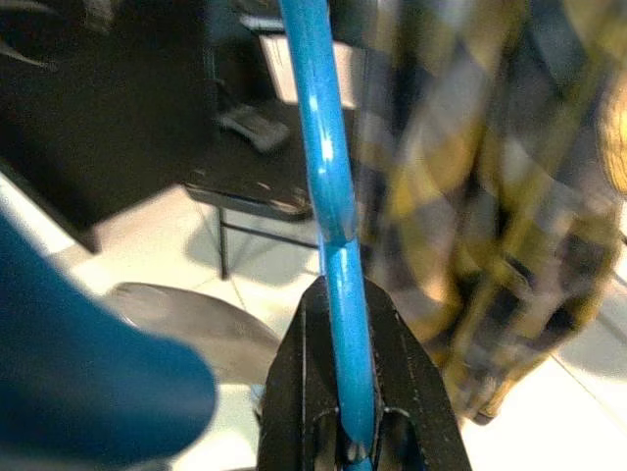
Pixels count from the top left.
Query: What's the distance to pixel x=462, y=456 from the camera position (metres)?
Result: ~0.060 metres
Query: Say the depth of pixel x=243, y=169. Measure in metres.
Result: ~0.834 metres
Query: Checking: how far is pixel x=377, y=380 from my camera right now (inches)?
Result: ~2.7 inches
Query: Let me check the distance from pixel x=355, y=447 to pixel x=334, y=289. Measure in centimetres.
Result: ~2.8 centimetres
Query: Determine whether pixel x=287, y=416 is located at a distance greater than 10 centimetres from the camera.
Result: no
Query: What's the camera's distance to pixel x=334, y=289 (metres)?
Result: ~0.067 metres
